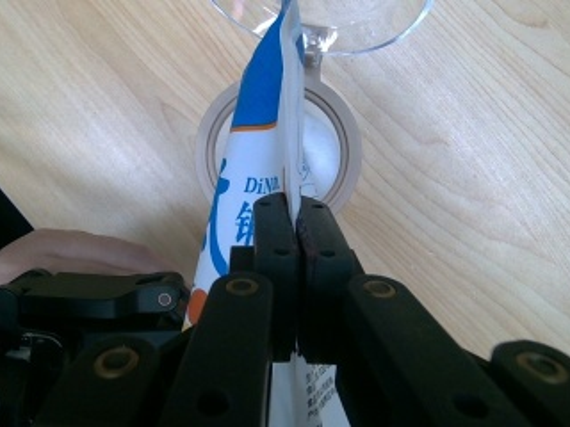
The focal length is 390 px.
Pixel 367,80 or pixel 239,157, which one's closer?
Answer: pixel 239,157
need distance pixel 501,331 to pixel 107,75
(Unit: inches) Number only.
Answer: 13.1
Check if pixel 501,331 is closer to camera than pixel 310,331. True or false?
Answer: False.
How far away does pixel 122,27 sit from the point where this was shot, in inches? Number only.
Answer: 10.6
